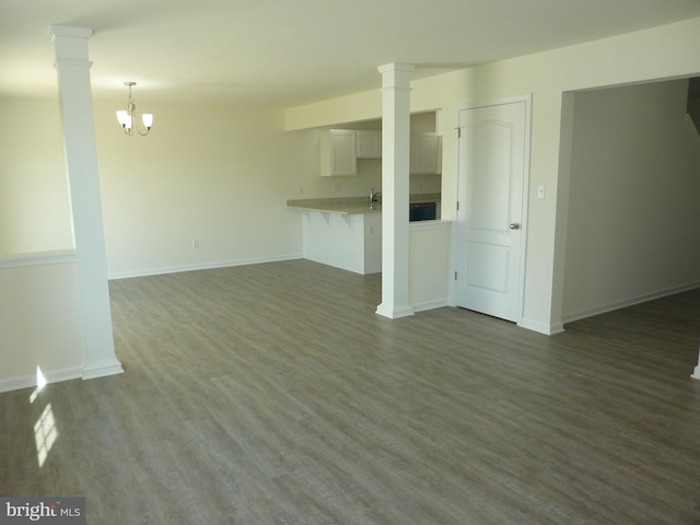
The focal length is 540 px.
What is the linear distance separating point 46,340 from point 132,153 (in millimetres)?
4232

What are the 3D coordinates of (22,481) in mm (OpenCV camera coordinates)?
(-1574, 1054, 2586)

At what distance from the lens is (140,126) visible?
7.43 m

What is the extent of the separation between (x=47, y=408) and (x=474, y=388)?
2.76m

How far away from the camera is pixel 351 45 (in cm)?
420

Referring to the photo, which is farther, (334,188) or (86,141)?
(334,188)

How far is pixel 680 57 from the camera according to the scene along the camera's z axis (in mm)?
3627

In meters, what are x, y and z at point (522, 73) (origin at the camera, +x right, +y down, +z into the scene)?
(1.52, -1.66, 4.74)

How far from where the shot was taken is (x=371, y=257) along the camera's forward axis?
24.9ft

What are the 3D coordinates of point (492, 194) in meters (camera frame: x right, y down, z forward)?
(1.37, -0.66, 5.18)

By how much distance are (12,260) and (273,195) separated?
17.1 ft

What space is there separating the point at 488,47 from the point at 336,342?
273 cm

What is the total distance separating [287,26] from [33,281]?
246 centimetres

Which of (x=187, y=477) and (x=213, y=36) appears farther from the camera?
(x=213, y=36)

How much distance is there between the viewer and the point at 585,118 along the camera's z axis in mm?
4758

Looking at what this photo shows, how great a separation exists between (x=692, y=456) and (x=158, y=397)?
313 centimetres

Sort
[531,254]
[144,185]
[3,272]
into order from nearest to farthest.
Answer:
[3,272], [531,254], [144,185]

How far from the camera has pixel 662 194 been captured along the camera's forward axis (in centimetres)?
577

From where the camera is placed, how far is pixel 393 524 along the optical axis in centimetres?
225

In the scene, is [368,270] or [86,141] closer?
[86,141]

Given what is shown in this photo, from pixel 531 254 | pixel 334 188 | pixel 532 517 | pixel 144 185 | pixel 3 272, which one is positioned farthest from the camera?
pixel 334 188

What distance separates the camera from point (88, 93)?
366 cm

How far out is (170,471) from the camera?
267 cm
